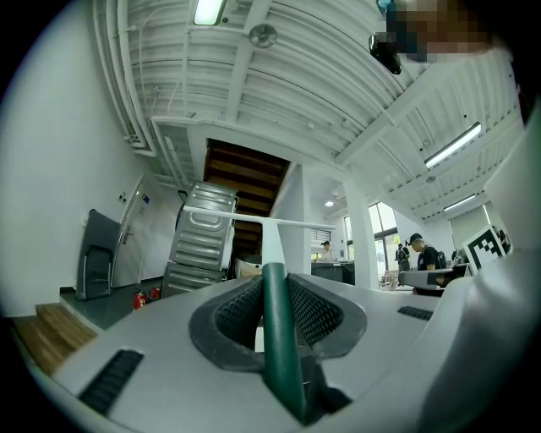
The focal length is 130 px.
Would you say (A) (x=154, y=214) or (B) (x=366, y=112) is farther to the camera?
(A) (x=154, y=214)

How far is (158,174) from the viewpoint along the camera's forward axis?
206.6 centimetres

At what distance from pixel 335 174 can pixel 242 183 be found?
4.986 ft

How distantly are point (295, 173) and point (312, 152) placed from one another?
0.45m

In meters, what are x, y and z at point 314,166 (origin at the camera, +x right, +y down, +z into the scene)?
(0.627, -0.714, 1.756)

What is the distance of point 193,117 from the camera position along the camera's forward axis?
3.937ft

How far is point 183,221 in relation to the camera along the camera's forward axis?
3.378 feet

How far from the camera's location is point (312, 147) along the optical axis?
5.496ft

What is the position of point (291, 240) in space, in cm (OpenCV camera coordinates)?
(25.1, 34.1, 164.6)

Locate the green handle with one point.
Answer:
(277, 326)

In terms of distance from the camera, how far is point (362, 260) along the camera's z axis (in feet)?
4.63

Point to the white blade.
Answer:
(270, 240)

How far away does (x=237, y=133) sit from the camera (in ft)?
4.37

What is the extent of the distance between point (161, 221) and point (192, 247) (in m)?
2.47

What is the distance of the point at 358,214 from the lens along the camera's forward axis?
1.62m

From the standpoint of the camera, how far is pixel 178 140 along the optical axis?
5.282 feet

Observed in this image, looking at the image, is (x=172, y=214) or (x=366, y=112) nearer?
(x=366, y=112)

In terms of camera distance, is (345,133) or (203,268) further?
(345,133)

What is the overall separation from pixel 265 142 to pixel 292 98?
0.61 metres
